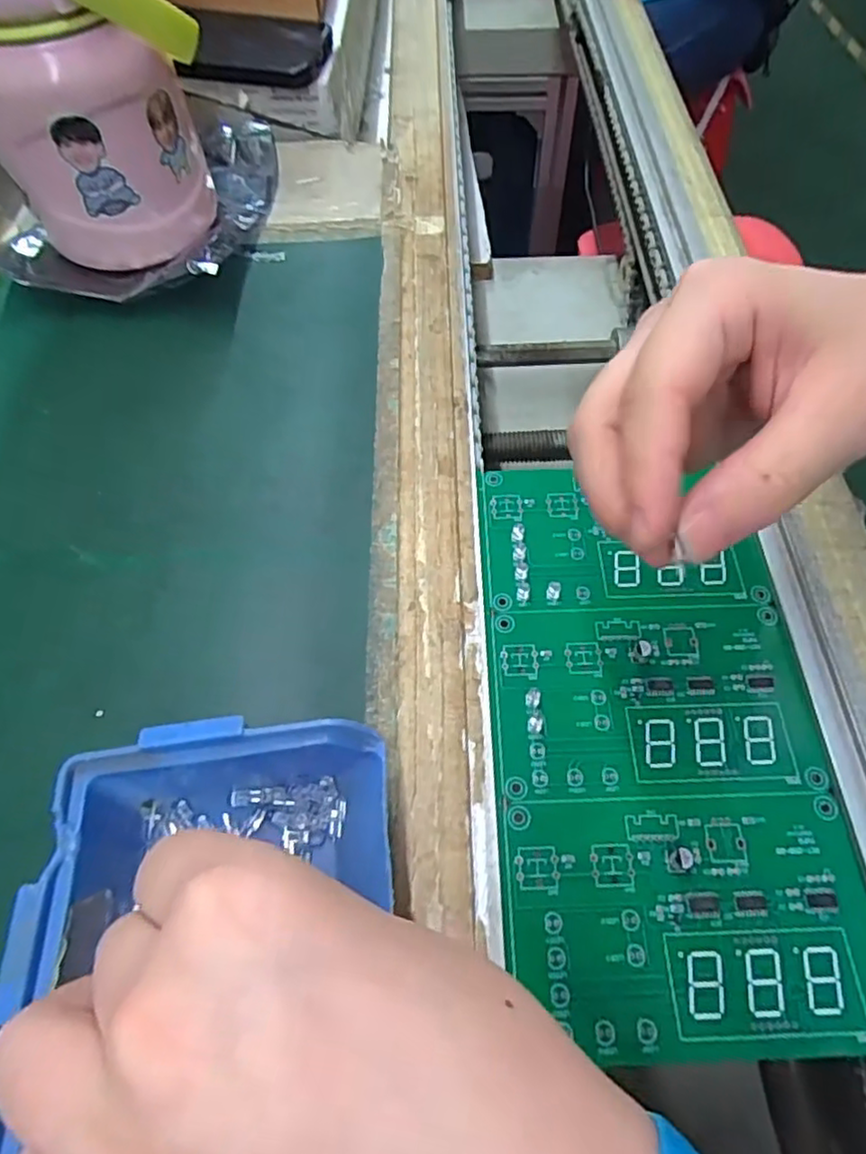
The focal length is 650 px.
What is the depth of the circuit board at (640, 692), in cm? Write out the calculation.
Edges: (495, 720), (814, 712)
True span ~ 12.8 cm
Apparent span = sqrt((814 - 495)**2 + (720 - 712)**2) = 319 px
Distance from the camera = focal length * true span / apparent span = 650 * 12.8 / 319 = 26.1 cm
